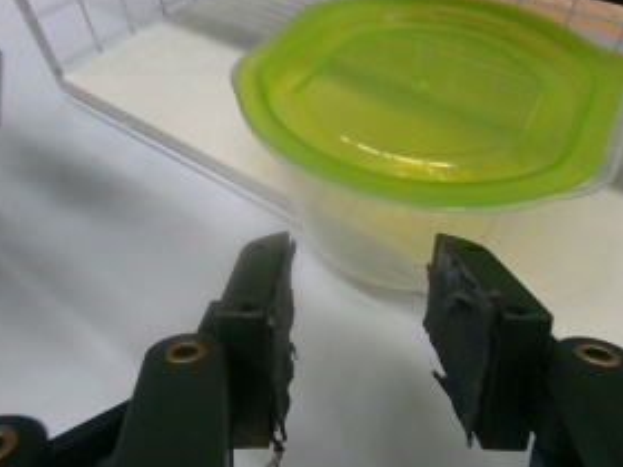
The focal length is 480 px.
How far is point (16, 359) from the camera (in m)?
0.171
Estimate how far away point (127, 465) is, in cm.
5.3
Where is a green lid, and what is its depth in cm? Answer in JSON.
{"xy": [423, 72], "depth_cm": 15.8}
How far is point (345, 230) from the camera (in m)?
0.189
